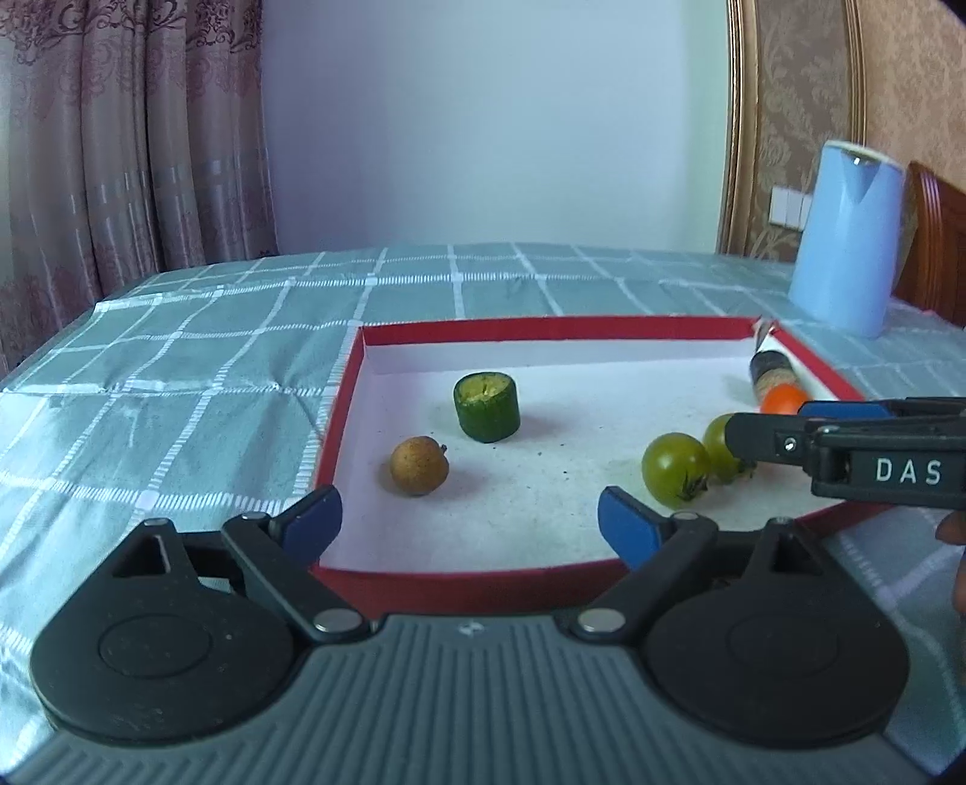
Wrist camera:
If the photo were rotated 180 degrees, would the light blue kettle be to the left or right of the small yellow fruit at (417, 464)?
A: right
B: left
B
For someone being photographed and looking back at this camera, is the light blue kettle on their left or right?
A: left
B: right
A
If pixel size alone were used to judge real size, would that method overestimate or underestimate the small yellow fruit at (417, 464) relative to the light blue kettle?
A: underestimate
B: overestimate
B
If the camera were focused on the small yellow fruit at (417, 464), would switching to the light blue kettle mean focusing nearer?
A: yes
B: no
B
